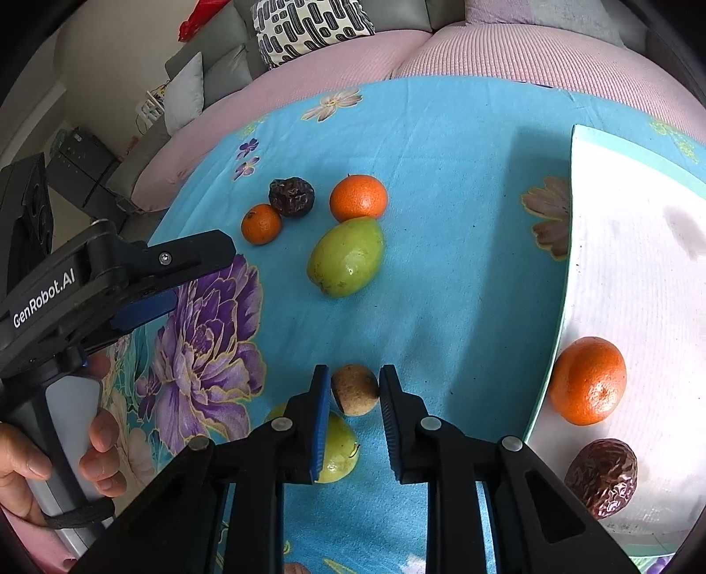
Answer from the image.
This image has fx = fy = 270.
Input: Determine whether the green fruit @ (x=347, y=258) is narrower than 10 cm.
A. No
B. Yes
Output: B
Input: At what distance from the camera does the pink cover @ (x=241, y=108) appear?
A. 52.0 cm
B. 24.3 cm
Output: A
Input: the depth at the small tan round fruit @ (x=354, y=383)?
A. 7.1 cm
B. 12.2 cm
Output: B
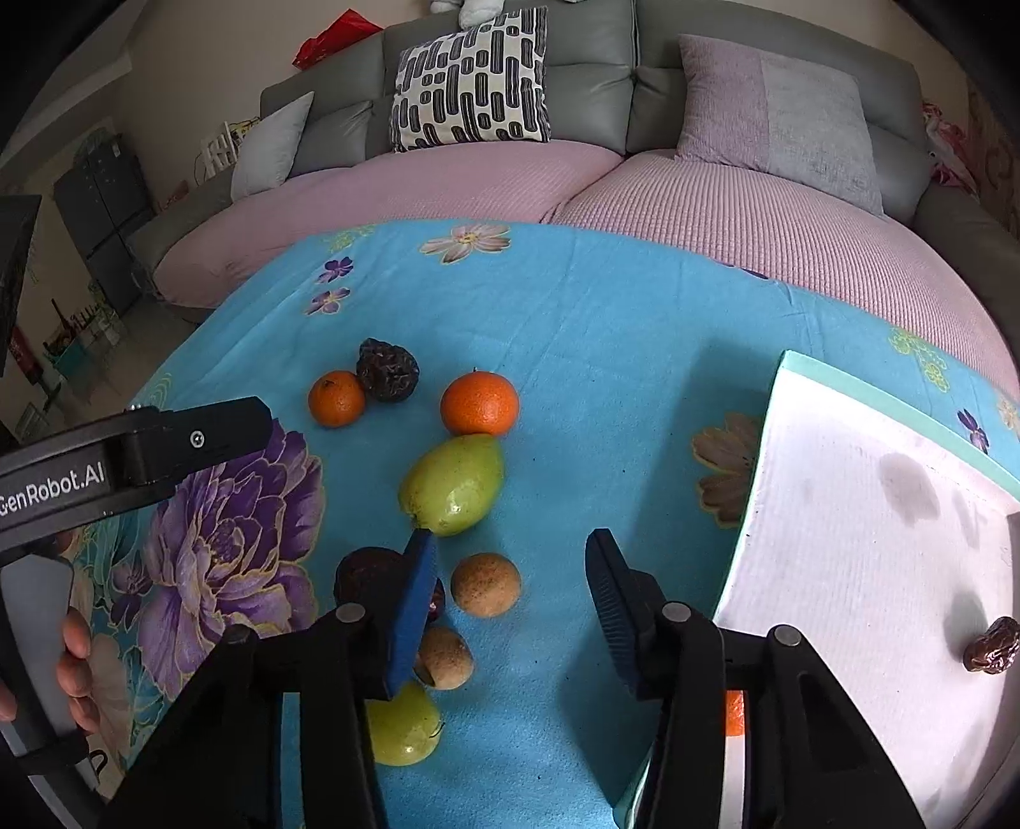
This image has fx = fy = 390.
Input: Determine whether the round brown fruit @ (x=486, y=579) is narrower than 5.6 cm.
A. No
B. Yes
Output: B
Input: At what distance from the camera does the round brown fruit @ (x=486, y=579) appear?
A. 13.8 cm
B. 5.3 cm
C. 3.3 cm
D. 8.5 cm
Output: A
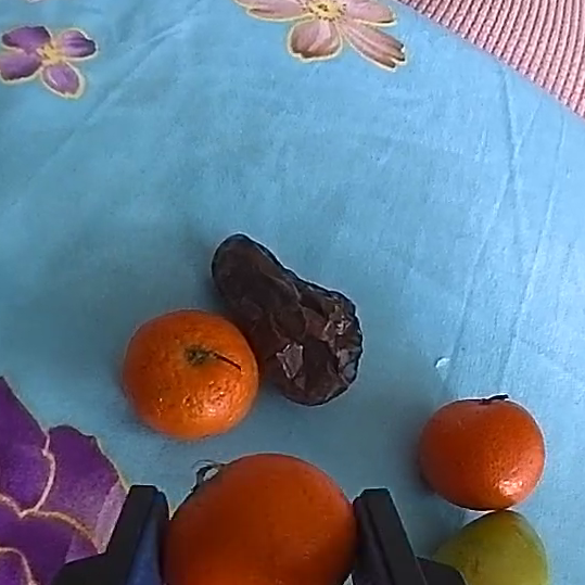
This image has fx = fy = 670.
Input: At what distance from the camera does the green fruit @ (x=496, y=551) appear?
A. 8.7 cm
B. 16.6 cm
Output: B
